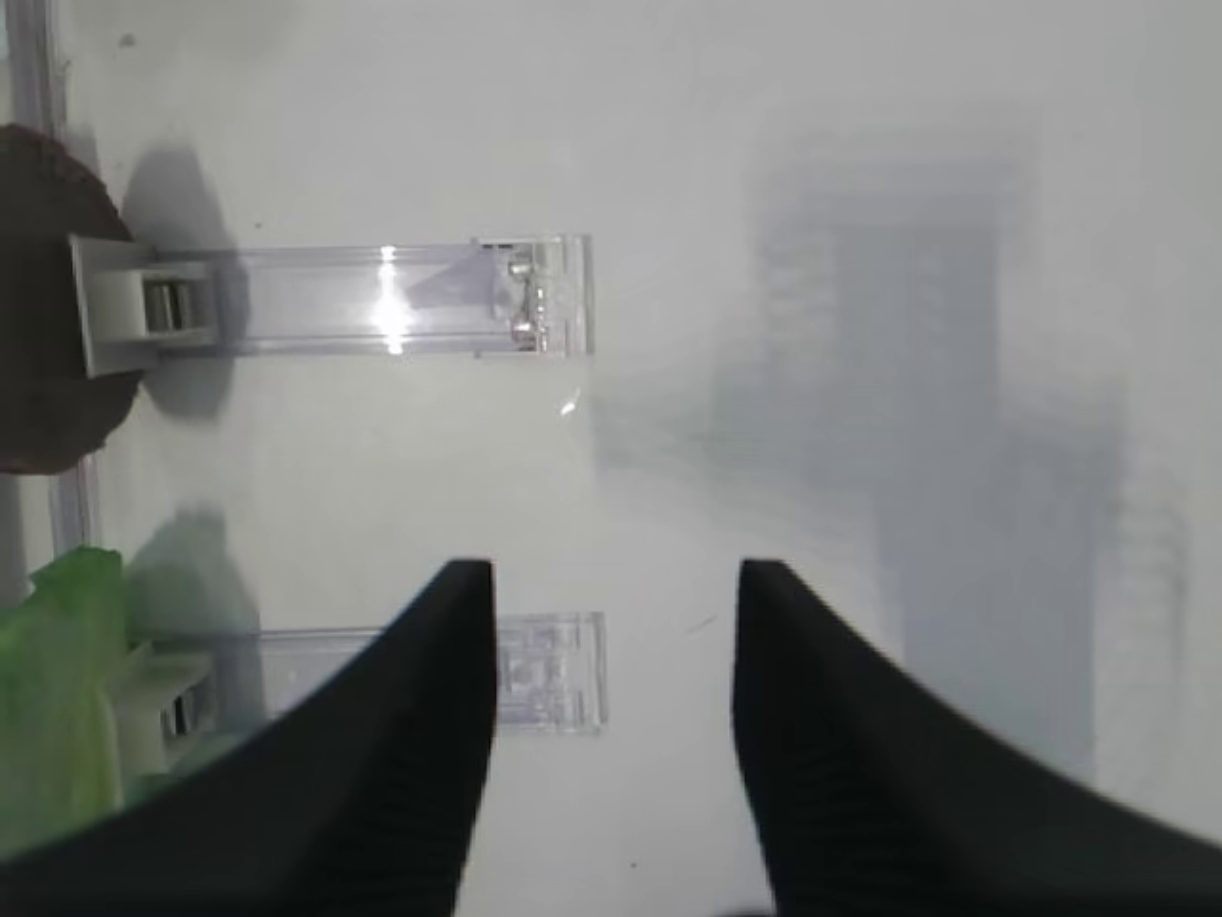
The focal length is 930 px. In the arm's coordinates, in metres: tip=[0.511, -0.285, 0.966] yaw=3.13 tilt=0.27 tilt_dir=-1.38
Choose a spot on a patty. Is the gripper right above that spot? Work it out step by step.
Patty: pixel (39, 306)
Going straight down, the gripper lands at: (640, 441)
Gap right in the image ≈ -0.152 m
Gap up in the image ≈ 0.040 m
Image right, in the arm's axes = (cos(yaw), sin(yaw)) = (cos(3.13), sin(3.13)) = (-1.000, 0.012)
Image up, in the arm's axes = (-sin(yaw), cos(yaw)) = (-0.012, -1.000)
Move = gap right × image right + gap up × image up = -0.152 × (-1.000, 0.012) + 0.040 × (-0.012, -1.000) = (0.152, -0.042) m
Goal = tip + move = (0.511, -0.285) + (0.152, -0.042) = (0.663, -0.327) m
Length of the move = √(0.152² + (-0.042)²) = 0.158 m
Lined up (within 0.02 m)? 0.158 ≥ 0.02, so no
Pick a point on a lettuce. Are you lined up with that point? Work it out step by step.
Lettuce: pixel (60, 688)
Going straight down, the gripper lands at: (640, 441)
Gap right in the image ≈ -0.151 m
Gap up in the image ≈ -0.060 m
Image right, in the arm's axes = (cos(yaw), sin(yaw)) = (cos(3.13), sin(3.13)) = (-1.000, 0.012)
Image up, in the arm's axes = (-sin(yaw), cos(yaw)) = (-0.012, -1.000)
Move = gap right × image right + gap up × image up = -0.151 × (-1.000, 0.012) + (-0.060) × (-0.012, -1.000) = (0.152, 0.058) m
Goal = tip + move = (0.511, -0.285) + (0.152, 0.058) = (0.663, -0.227) m
Length of the move = √(0.152² + 0.058²) = 0.163 m
Lined up (within 0.02 m)? 0.163 ≥ 0.02, so no
